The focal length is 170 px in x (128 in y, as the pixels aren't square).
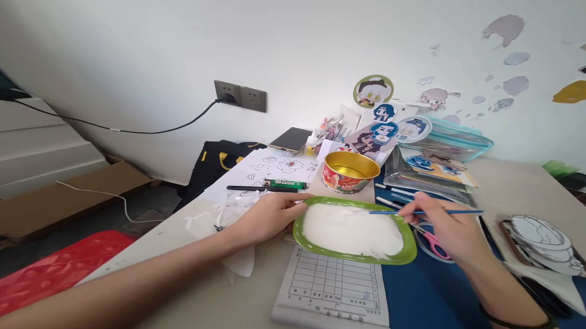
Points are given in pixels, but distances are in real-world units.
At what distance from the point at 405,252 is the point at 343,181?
0.517ft

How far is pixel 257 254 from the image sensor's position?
0.23 metres

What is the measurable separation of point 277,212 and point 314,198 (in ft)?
0.28

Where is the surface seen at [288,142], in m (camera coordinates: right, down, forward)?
(-0.009, -0.081, 0.487)

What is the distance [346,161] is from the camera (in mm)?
340

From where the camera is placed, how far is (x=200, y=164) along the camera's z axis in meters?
0.77

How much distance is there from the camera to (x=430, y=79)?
38.5 cm

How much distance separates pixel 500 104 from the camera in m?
0.36

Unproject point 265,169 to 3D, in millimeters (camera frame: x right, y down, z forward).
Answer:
(-60, 15, 400)

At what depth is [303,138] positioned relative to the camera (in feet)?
1.69

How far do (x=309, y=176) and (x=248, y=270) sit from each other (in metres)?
0.25

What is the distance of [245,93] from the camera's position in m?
0.58

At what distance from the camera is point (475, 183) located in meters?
0.30

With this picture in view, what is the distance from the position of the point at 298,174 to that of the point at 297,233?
195mm

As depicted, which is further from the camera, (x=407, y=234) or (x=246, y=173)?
(x=246, y=173)

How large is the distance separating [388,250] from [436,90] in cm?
52.5

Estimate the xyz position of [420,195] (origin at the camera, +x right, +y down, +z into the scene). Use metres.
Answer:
(0.156, 0.051, 0.181)

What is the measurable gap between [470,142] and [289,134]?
1.574ft

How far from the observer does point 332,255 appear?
0.649ft
